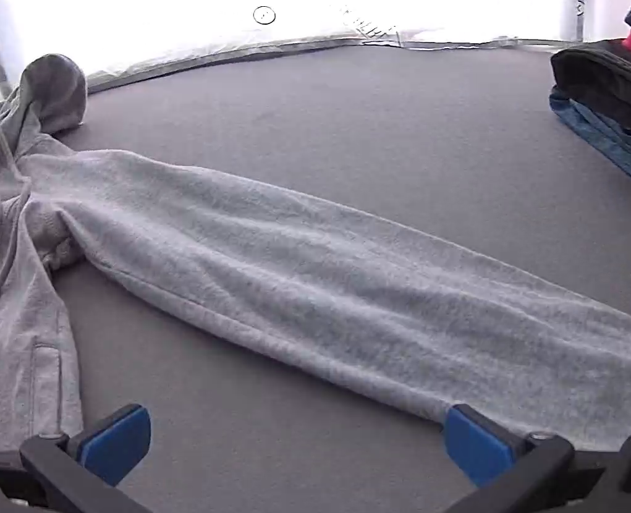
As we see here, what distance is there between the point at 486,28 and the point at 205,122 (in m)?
0.448

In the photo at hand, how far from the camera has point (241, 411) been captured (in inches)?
7.76

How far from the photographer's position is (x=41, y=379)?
0.634ft

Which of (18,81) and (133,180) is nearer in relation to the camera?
(133,180)

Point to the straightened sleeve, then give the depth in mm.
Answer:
[353, 286], 244 mm

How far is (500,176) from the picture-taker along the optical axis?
0.330 m

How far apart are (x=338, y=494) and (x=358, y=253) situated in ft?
0.449

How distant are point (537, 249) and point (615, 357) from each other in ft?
0.309

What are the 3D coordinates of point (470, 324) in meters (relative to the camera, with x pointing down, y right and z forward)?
(0.033, 0.078, 0.221)

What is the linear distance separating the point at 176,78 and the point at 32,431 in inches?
18.51

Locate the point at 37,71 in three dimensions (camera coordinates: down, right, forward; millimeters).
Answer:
(-199, -285, 388)

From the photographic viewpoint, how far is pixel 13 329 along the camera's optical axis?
0.209m

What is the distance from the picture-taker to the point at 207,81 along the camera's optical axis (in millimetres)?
505

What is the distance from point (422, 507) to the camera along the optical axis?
16.0cm

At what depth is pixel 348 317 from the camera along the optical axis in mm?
223

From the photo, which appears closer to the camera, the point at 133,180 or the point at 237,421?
the point at 237,421

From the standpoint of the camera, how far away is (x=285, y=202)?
0.990 ft
